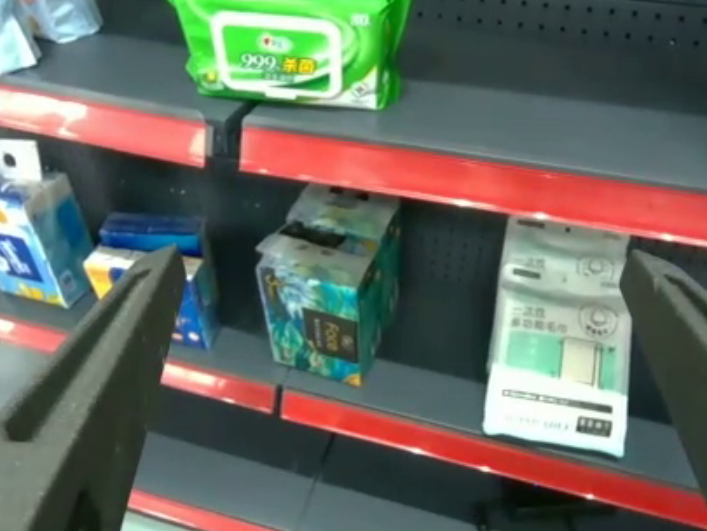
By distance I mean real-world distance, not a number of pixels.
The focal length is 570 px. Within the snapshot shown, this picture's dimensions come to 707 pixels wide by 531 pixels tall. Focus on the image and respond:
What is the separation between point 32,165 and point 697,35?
0.823 meters

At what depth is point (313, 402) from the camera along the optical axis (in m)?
0.742

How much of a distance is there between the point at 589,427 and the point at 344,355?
1.020ft

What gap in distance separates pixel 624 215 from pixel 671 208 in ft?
0.112

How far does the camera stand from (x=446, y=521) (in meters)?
0.964

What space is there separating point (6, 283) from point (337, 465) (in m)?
0.620

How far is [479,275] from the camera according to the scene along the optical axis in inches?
34.31

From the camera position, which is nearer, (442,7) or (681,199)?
(681,199)

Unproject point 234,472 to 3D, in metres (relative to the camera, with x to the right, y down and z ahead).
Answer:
(-0.212, 0.373, 1.016)

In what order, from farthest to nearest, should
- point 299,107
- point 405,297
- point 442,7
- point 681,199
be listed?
point 405,297
point 442,7
point 299,107
point 681,199

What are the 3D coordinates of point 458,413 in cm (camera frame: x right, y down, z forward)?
(13.6, 19.1, 72.6)

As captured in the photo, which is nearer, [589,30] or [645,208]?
[645,208]

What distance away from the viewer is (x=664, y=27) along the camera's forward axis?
62.1 cm

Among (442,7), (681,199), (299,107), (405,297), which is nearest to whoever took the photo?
(681,199)

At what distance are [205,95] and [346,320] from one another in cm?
29.3

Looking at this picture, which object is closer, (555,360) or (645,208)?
(645,208)

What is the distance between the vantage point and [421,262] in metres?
0.889

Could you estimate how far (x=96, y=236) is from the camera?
100.2 cm

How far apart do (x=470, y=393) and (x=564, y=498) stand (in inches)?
15.93

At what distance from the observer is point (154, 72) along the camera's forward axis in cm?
58.7

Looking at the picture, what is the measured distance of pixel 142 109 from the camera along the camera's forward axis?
1.744 feet

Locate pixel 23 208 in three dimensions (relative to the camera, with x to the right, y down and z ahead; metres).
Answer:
(-0.425, -0.072, 0.751)

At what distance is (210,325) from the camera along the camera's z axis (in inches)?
31.61
